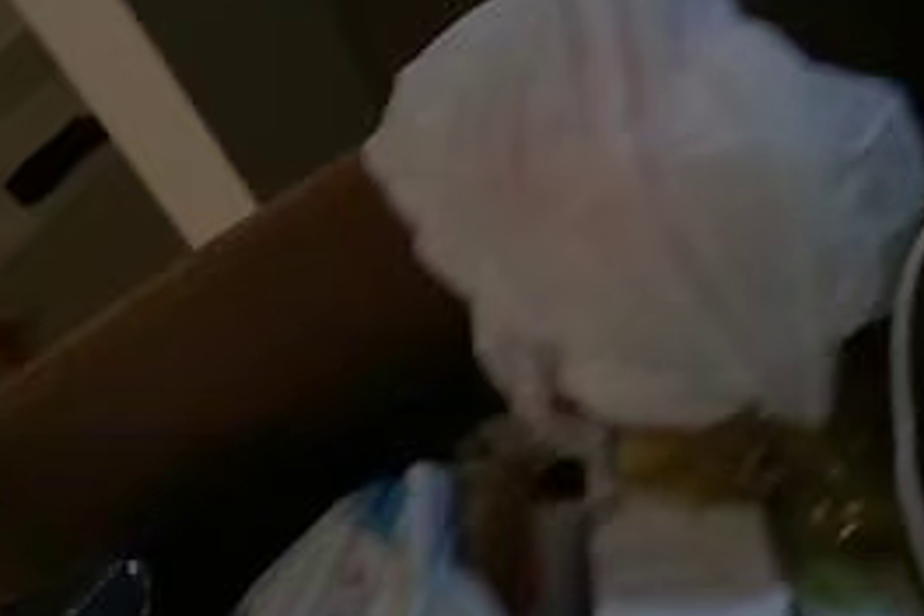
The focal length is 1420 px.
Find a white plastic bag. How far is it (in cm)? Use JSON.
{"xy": [666, 204], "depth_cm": 31.2}
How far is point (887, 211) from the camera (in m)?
0.312
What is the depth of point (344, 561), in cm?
42.4
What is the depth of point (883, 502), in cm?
34.4
